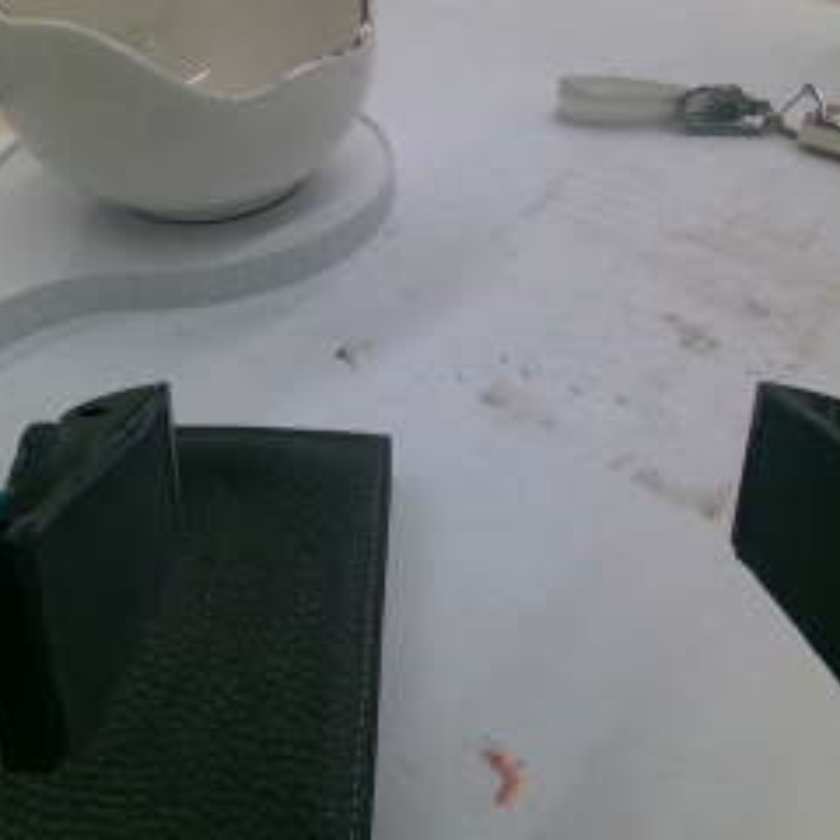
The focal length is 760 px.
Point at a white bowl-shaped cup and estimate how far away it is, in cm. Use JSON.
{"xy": [176, 99], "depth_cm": 22.8}
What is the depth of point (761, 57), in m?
0.459
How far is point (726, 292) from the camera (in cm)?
27.9
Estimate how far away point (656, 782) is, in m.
0.155
